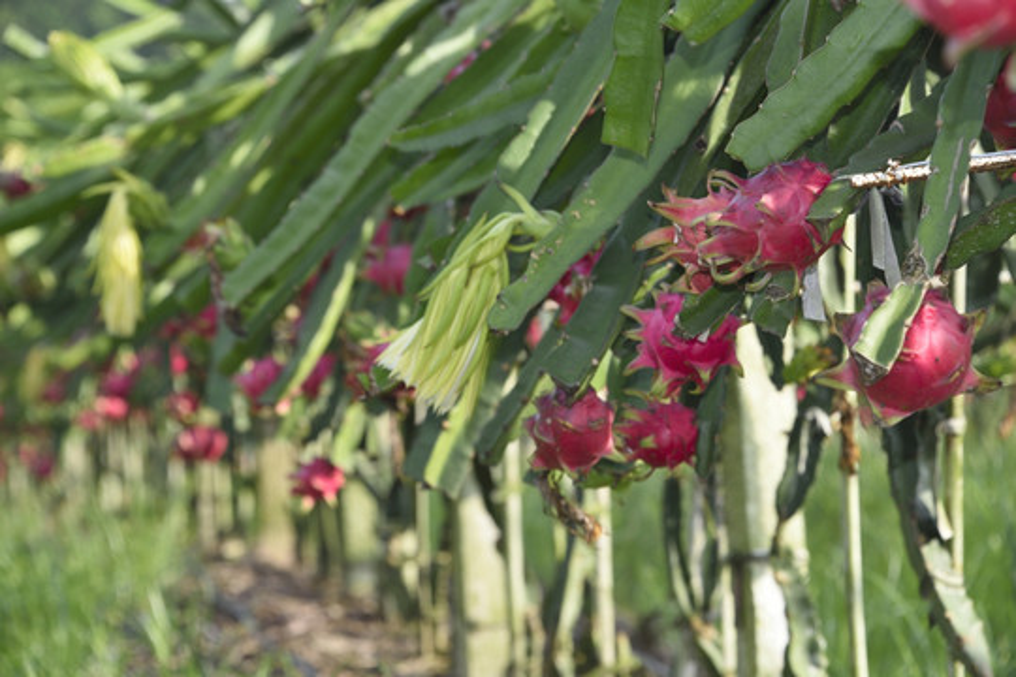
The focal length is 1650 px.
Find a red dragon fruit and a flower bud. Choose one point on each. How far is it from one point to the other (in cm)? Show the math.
Red dragon fruit: at (744, 226), depth ≈ 116.3 cm
Flower bud: at (461, 313), depth ≈ 135.6 cm
Offset in the image plane ≈ 21.2 cm
Depth offset = 135.6 - 116.3 = 19.3 cm
Straight-line distance = √(offset in the image plane² + depth offset²) = √(21.2² + 19.3²) = 28.7 cm
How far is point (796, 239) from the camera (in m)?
1.169
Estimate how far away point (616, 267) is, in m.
1.453
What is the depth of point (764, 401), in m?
1.790
